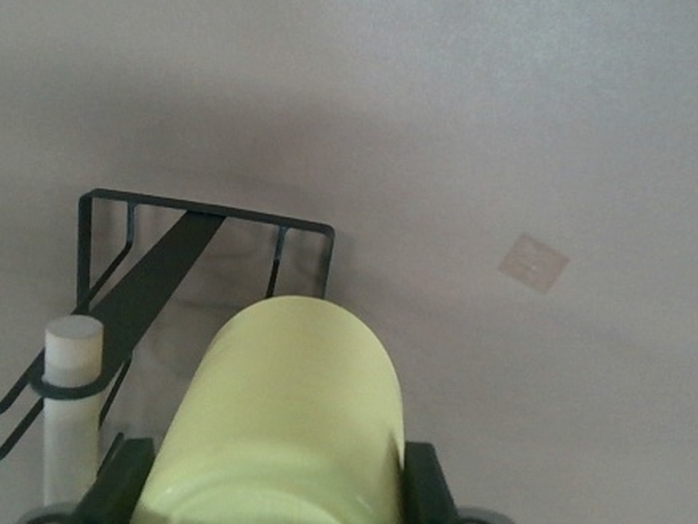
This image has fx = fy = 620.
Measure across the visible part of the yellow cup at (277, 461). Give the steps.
True size ≈ 5.2 cm
Edges: (157, 461), (400, 461)
Size in pixels = 400 - 157 = 243 px
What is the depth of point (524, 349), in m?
0.336
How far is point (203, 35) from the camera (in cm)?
29.7
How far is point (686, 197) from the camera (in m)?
0.307
